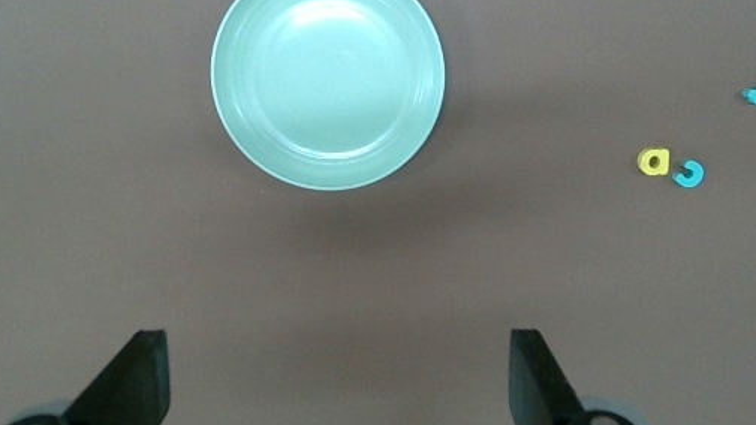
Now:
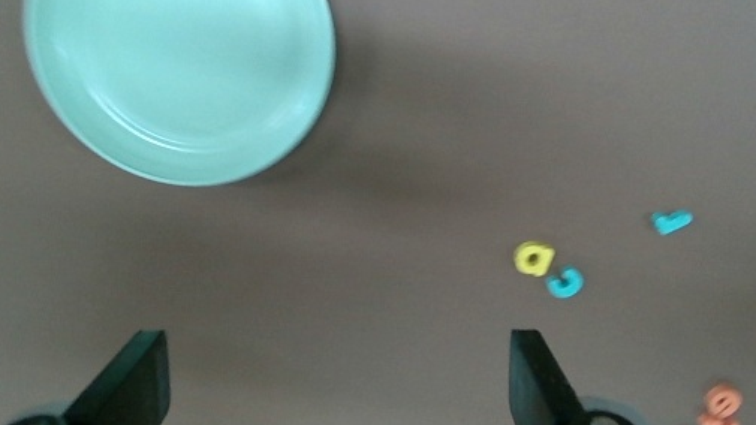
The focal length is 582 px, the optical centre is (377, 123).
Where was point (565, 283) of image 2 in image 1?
[689, 174]
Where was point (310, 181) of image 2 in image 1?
[452, 155]
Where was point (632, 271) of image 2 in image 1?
[743, 145]
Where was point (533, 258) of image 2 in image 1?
[654, 160]
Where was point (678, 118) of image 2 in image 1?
[733, 5]
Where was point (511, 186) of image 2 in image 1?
[613, 106]
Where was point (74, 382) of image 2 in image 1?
[314, 383]
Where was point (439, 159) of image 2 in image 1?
[547, 103]
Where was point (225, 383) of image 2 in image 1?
[434, 348]
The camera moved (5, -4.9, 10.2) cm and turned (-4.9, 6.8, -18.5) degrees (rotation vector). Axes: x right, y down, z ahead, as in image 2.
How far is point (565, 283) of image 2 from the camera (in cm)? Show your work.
In image 1: (689, 174)
Lens distortion: small
Without the rotation = (689, 174) rotated by (4.9, -6.8, 18.5) degrees = (581, 203)
Parallax in y = 203 − 283 = -80 px
Pixels from centre = 203 − 123 = 80 px
Depth = (focal length × move down − pixels from centre × move ahead) ÷ parallax = (582 × (-4.9) − 80 × 10.2) ÷ (-80) = (-2851.8 − 816) ÷ (-80) = -3667.8 ÷ (-80) = 45.8 cm
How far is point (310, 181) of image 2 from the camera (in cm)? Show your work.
In image 1: (452, 155)
Lens distortion: small
Without the rotation = (452, 155) rotated by (4.9, -6.8, 18.5) degrees = (378, 117)
Parallax in x = 378 − 310 = 68 px
Pixels from centre = 378 − 377 = 1 px
Depth = (focal length × move right − pixels from centre × move ahead) ÷ parallax = (582 × 5 − 1 × 10.2) ÷ 68 = (2910 − 10.2) ÷ 68 = 2899.8 ÷ 68 = 42.6 cm
